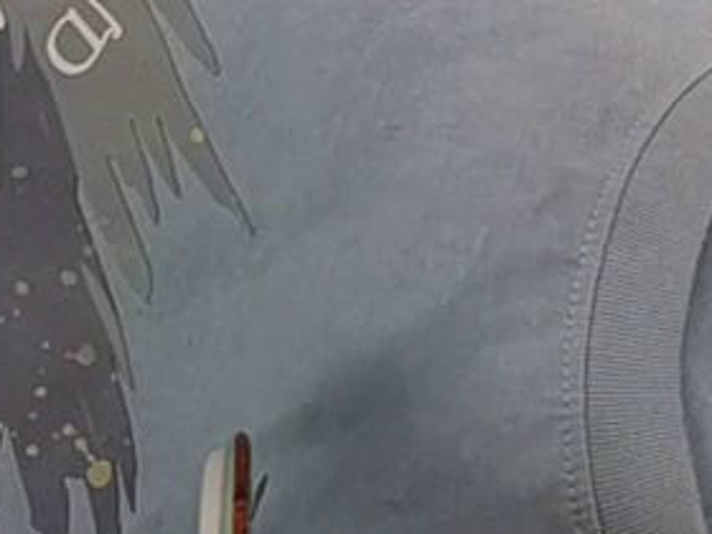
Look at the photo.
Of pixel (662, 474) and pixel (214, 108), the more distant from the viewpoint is pixel (214, 108).
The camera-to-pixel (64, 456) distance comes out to one hundred forty-seven millimetres.
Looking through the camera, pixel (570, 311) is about one hundred fifty-eight millimetres away.
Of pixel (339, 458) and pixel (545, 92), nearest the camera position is pixel (339, 458).
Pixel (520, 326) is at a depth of one hundred fifty-eight millimetres.
